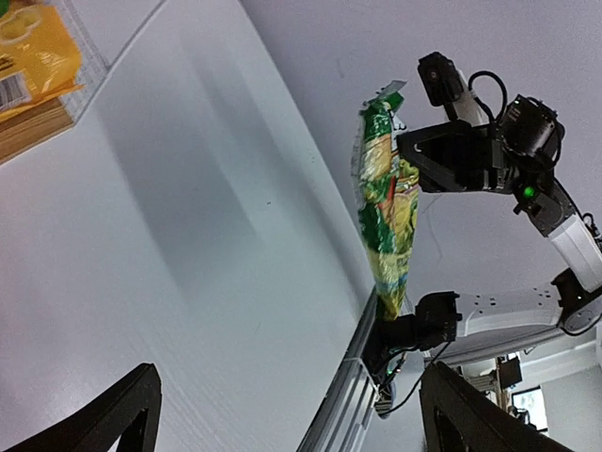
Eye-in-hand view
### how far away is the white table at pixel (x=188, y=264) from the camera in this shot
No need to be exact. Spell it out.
twenty-nine centimetres

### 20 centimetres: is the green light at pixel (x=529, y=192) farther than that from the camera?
yes

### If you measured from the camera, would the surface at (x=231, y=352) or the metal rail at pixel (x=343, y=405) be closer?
the surface at (x=231, y=352)

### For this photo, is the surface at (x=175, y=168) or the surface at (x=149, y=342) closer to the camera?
the surface at (x=149, y=342)

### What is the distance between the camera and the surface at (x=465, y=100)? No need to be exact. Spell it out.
twenty-nine centimetres

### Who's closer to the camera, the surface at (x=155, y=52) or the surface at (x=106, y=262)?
the surface at (x=106, y=262)

